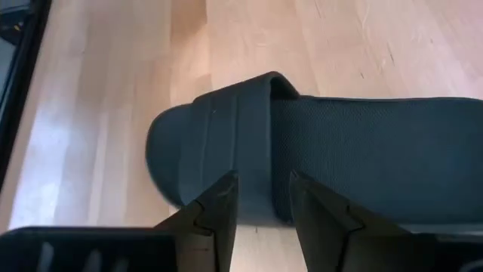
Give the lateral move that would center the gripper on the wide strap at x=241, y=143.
Left 11 mm
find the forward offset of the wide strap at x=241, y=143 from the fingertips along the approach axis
36 mm
